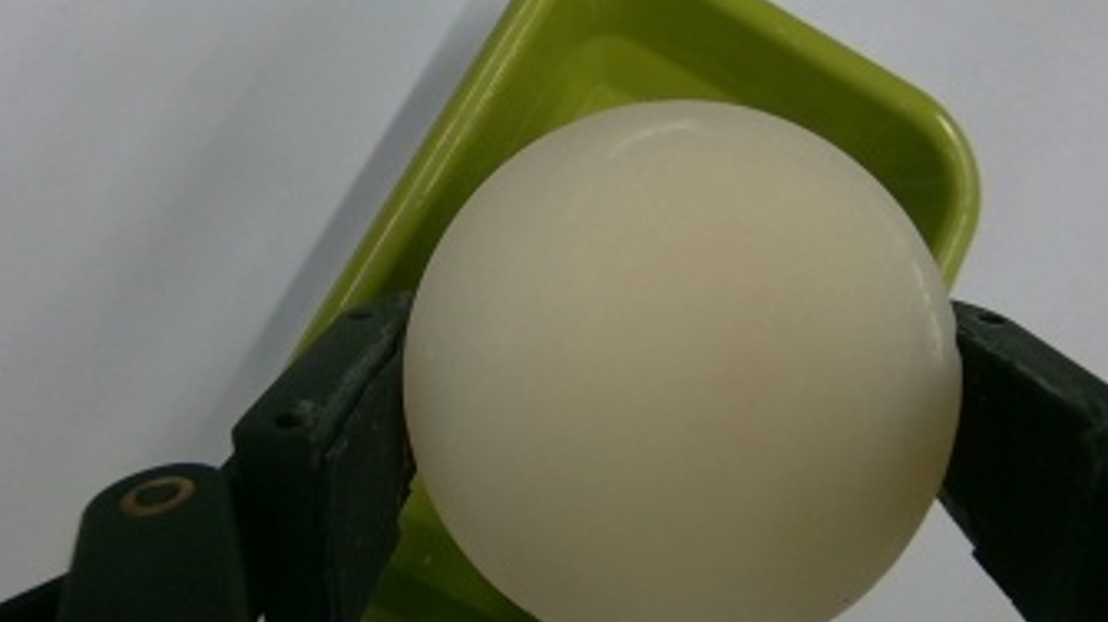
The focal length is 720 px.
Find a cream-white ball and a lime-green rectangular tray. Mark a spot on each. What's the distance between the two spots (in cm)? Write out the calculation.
Cream-white ball: pixel (686, 368), depth ≈ 7.5 cm
Lime-green rectangular tray: pixel (630, 24), depth ≈ 13.9 cm
Difference across the image ≈ 6.0 cm
Depth difference = 13.9 − 7.5 = 6.4 cm
Straight-line distance = √(difference across the image² + depth difference²) = √(6.0² + 6.4²) = 8.8 cm
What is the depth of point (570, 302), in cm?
7.5
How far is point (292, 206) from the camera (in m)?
0.146
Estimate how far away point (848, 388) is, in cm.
7.6
